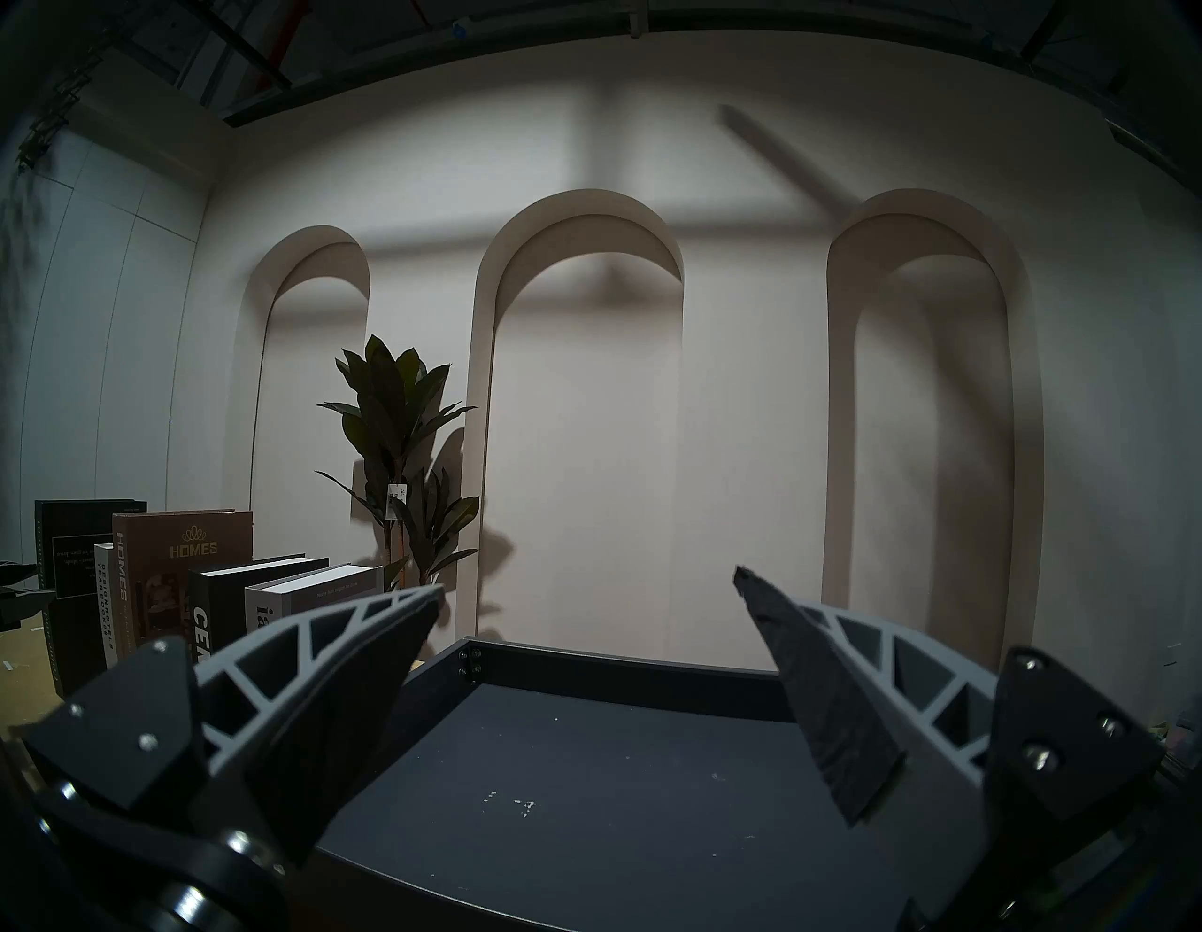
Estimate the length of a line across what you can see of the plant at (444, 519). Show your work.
Physical size ~ 26.5 cm
Opposite edges: (408, 532), (478, 508)
Size in pixels = sqrt((478 - 408)**2 + (532 - 508)**2) = 74 px
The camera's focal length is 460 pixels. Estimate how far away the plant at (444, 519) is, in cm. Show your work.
Depth = focal length * physical size / size in pixels = 460 * 26.5 / 74 = 164.7 cm
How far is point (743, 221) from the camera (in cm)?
155.0
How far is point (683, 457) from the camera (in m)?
1.555
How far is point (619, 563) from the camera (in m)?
1.767
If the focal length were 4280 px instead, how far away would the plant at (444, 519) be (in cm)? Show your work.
Depth = focal length * physical size / size in pixels = 4280 * 26.5 / 74 = 1532.7 cm
